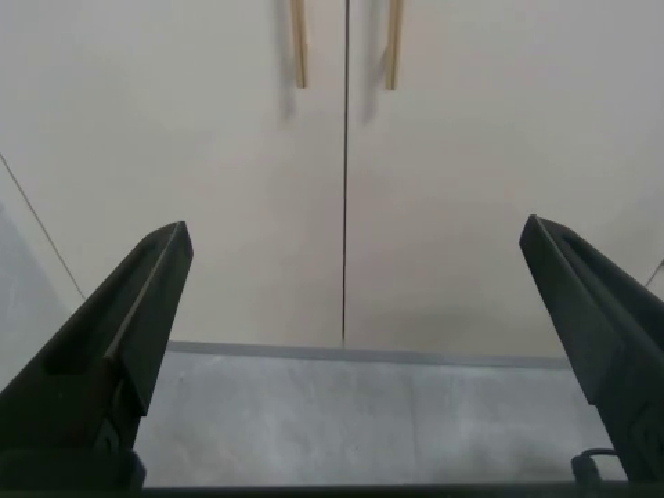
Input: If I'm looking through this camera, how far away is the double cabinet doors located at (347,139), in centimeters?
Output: 45.2 centimeters
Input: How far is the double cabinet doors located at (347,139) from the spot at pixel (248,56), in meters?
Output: 0.120 meters
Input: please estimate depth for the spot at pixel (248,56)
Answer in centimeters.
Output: 39.8 centimeters
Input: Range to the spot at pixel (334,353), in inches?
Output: 31.0 inches
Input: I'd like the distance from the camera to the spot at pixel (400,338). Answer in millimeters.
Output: 674 millimeters
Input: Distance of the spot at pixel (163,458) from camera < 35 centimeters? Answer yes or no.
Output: no
